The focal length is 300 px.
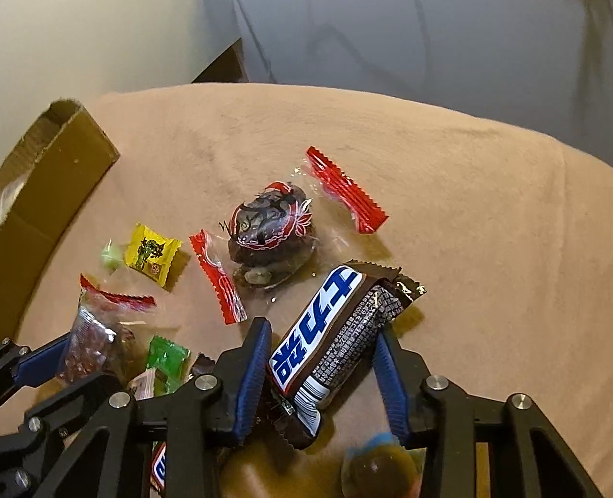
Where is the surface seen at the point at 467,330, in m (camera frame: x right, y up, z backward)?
(0.070, -0.036, -0.112)

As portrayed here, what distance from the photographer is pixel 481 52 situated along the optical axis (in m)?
0.391

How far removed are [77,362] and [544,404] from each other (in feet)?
0.719

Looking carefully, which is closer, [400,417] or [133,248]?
[400,417]

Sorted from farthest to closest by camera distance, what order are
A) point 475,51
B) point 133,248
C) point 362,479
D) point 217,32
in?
point 217,32, point 475,51, point 133,248, point 362,479

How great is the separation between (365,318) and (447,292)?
0.159 feet

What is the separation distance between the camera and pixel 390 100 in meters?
0.181

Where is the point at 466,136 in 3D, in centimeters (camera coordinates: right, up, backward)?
(10.0, 7.2, -15.7)

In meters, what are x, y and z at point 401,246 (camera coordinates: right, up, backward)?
(0.045, 0.001, -0.135)

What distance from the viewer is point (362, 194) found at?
0.123 m

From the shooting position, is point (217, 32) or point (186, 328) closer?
point (186, 328)

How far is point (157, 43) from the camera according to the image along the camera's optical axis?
38.8cm

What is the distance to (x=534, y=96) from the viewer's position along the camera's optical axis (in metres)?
0.401

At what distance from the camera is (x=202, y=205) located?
168mm

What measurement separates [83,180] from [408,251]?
0.823 feet

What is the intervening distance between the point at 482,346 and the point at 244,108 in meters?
0.217

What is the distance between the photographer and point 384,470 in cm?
8.5

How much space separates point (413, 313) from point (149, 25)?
57.9cm

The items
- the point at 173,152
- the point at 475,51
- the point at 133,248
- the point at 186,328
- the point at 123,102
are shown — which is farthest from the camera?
the point at 475,51

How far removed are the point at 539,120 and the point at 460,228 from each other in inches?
22.87

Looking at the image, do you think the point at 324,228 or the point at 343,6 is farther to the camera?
the point at 343,6

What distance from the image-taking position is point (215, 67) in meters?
0.599

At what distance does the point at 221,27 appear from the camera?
50.2cm
